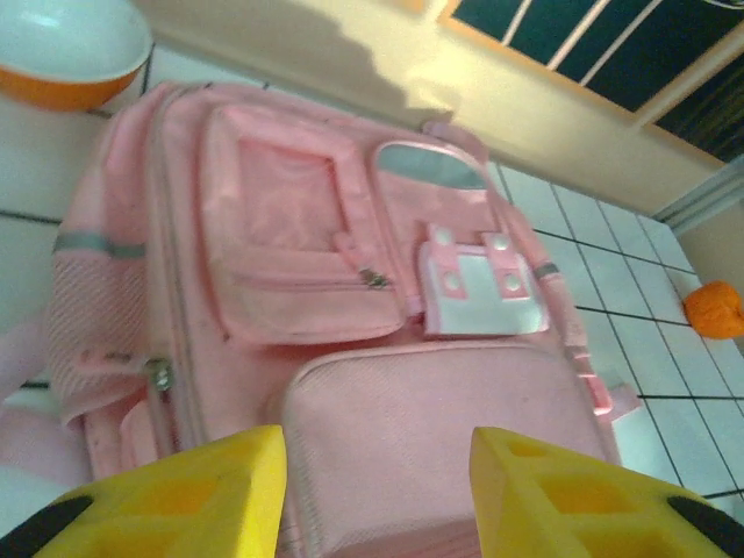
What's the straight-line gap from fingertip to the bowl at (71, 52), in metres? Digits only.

0.357

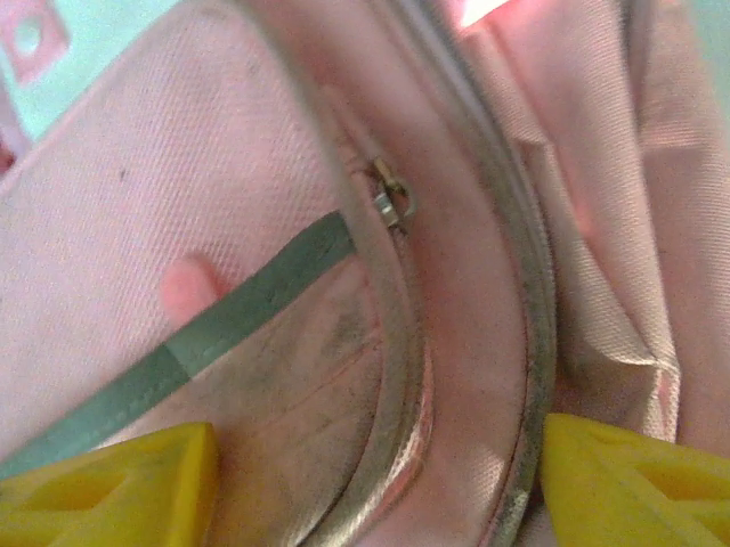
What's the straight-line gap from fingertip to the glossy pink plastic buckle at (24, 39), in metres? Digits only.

0.175

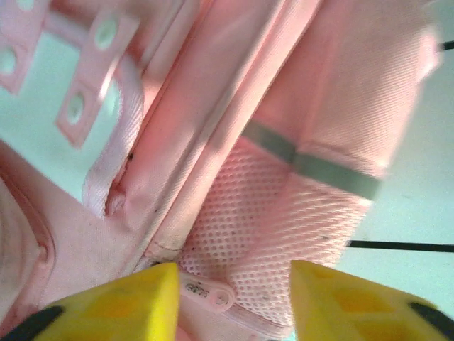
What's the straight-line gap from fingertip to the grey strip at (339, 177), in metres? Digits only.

0.056

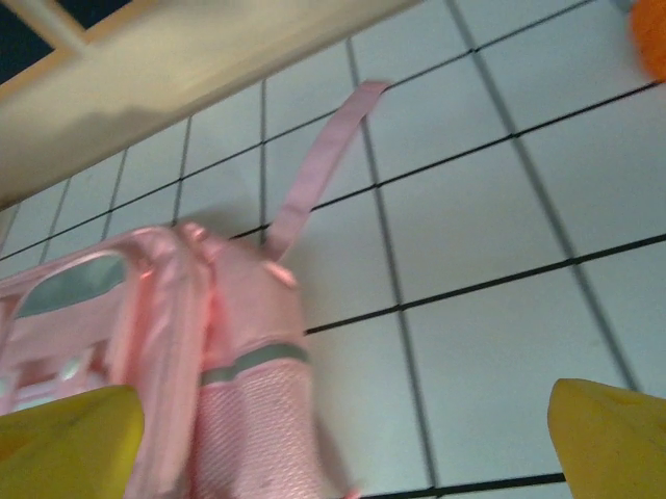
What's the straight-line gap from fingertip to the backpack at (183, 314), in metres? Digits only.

0.182

